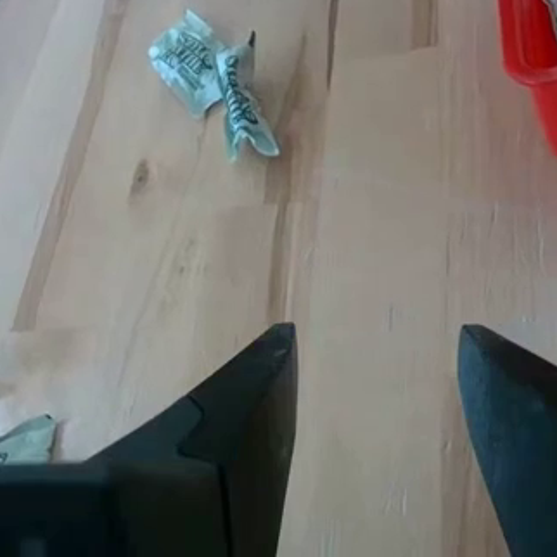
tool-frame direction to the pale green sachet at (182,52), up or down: up
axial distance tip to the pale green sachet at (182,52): 6.7 inches
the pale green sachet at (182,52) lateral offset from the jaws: 3.0 inches left
